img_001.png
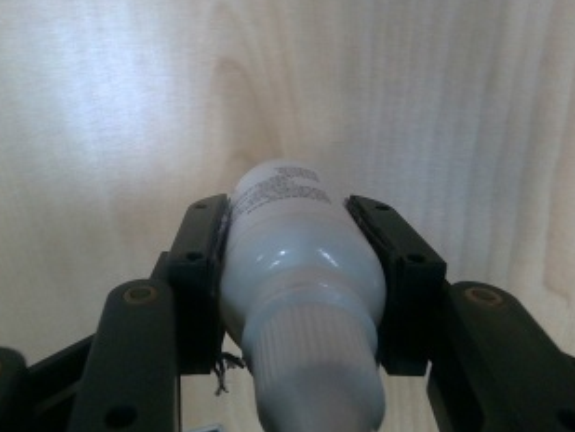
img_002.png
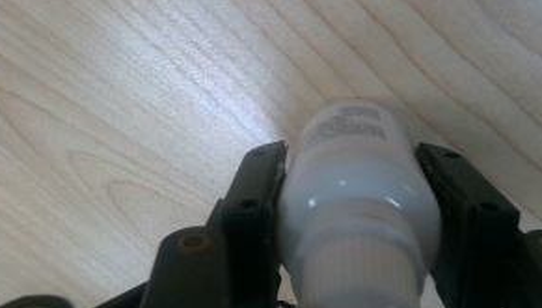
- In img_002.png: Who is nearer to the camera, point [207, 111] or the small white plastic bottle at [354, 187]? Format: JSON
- {"estimate": "small white plastic bottle at [354, 187]"}
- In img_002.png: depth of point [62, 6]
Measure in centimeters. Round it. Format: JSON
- {"estimate_cm": 12}
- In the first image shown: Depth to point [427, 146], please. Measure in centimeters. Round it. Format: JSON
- {"estimate_cm": 14}
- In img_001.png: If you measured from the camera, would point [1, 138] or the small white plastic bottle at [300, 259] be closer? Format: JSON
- {"estimate": "small white plastic bottle at [300, 259]"}
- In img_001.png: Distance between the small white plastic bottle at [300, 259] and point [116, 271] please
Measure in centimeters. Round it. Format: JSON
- {"estimate_cm": 10}
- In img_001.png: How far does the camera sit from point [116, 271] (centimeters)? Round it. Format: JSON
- {"estimate_cm": 15}
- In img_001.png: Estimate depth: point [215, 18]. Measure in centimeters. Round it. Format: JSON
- {"estimate_cm": 12}
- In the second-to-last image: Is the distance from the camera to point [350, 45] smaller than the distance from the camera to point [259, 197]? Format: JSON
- {"estimate": false}
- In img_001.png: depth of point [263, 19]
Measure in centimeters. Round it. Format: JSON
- {"estimate_cm": 12}
